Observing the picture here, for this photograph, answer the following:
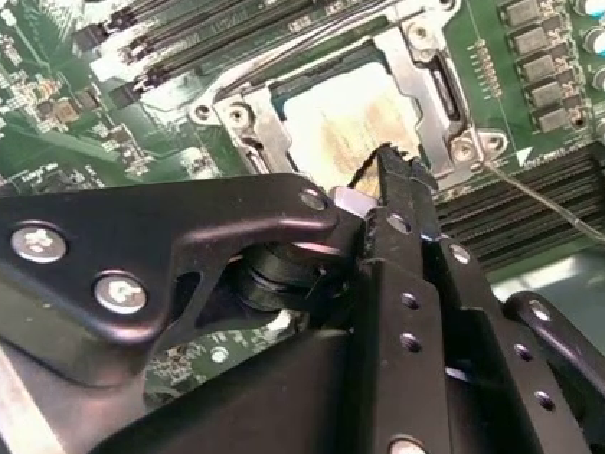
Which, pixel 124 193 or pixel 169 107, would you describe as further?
pixel 169 107

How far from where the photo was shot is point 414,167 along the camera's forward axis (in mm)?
158

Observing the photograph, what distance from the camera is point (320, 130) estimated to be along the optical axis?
0.204 metres

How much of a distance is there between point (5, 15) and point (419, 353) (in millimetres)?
187

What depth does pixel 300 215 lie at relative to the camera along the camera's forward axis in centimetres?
10.7

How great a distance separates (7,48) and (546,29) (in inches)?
7.29

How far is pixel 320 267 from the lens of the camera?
11.1 centimetres

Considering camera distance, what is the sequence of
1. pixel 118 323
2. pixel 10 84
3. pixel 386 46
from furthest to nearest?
pixel 10 84 → pixel 386 46 → pixel 118 323

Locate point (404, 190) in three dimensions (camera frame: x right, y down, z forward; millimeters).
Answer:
(26, -9, 143)

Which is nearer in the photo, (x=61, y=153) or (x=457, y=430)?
(x=457, y=430)

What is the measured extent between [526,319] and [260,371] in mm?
61

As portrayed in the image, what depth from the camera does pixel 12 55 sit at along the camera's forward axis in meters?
0.204

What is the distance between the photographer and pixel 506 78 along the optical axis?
0.199 m

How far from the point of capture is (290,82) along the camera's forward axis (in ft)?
0.652

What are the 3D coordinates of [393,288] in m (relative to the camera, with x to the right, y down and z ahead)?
(0.015, 0.010, 0.093)

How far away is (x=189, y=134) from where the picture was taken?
0.215 m

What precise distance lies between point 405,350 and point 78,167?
179 mm

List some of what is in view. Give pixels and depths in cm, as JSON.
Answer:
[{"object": "thin locking lever", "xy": [549, 202], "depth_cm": 21.9}]
